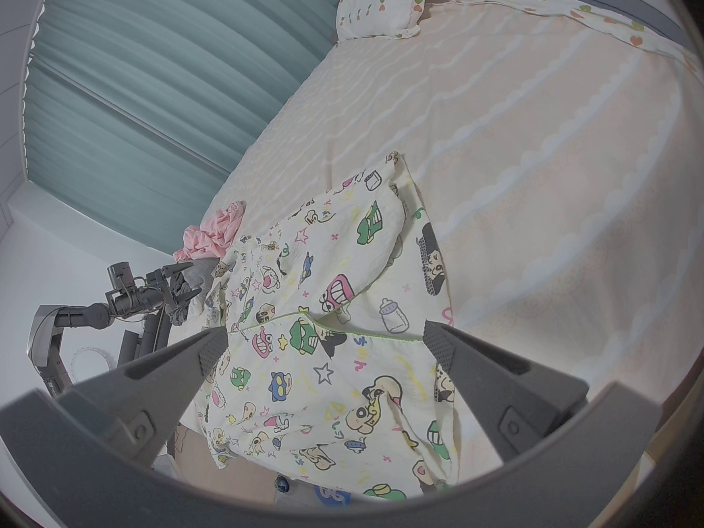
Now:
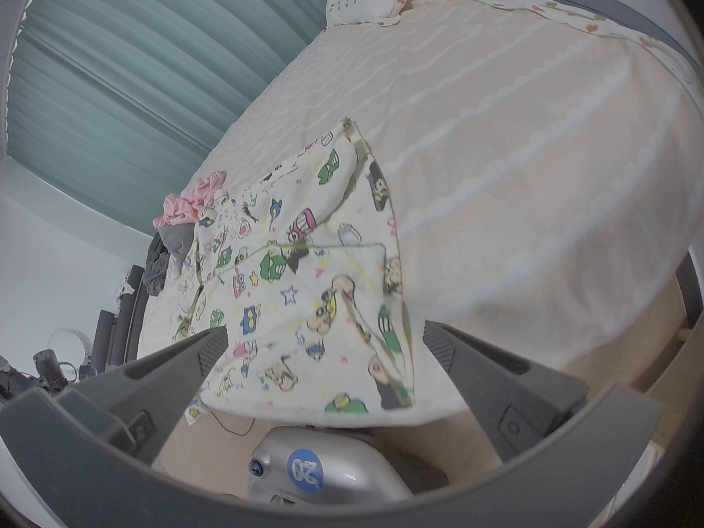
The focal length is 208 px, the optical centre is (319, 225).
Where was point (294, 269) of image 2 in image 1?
[329, 353]
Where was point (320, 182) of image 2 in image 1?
[359, 240]
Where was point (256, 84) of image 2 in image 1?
[271, 105]
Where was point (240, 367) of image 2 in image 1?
[271, 438]
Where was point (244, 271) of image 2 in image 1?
[271, 331]
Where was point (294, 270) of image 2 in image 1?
[329, 354]
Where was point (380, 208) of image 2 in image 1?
[433, 291]
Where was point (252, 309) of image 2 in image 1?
[280, 375]
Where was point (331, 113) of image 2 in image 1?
[357, 145]
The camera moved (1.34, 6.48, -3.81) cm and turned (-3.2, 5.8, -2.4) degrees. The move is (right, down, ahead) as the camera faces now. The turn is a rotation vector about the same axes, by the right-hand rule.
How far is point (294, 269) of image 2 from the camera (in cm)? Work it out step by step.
In image 1: (329, 353)
Lens distortion: too large to triangulate
Depth ~ 21.9 cm
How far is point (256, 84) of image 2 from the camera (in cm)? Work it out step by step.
In image 1: (271, 105)
Lens distortion: too large to triangulate
Depth ~ 134.3 cm
